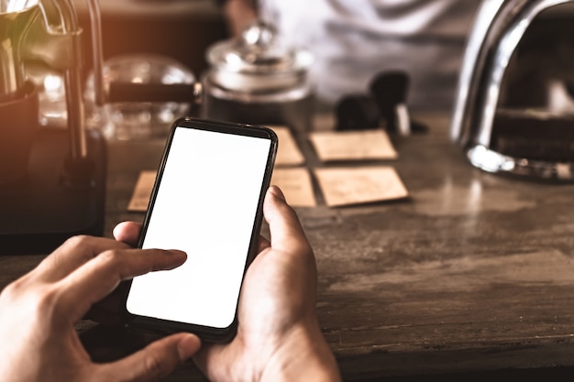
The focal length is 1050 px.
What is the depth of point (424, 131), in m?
1.15
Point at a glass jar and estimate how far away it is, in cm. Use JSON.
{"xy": [258, 81], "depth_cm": 108.3}
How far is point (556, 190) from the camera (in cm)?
101.0
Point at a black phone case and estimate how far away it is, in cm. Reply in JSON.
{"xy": [254, 238], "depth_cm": 79.1}
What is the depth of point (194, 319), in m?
0.76
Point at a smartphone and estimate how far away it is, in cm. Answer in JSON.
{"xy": [203, 226], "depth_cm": 79.9}
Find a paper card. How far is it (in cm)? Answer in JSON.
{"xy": [359, 185], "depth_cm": 100.3}
